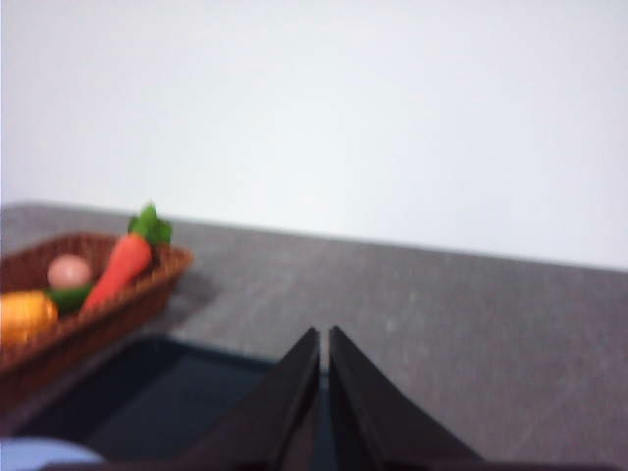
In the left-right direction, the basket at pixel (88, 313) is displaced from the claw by twenty centimetres left.
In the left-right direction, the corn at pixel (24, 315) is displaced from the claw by twenty-seven centimetres left.
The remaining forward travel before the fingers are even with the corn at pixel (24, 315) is twenty-five centimetres.
